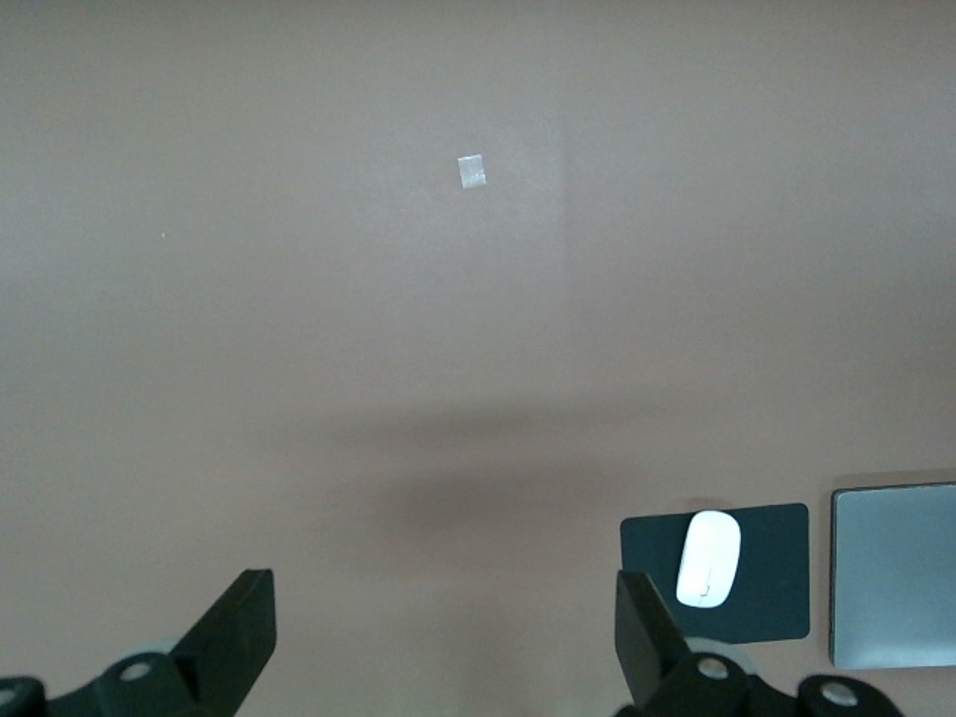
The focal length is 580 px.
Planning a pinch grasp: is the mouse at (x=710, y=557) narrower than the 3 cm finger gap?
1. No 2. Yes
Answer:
1
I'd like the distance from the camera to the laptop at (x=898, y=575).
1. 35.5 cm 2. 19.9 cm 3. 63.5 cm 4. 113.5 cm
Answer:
3
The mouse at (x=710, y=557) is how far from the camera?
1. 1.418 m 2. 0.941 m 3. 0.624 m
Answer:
3
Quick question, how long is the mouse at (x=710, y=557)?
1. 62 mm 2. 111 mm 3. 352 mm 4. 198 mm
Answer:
2
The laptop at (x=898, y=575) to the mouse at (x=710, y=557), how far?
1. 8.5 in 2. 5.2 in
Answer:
1
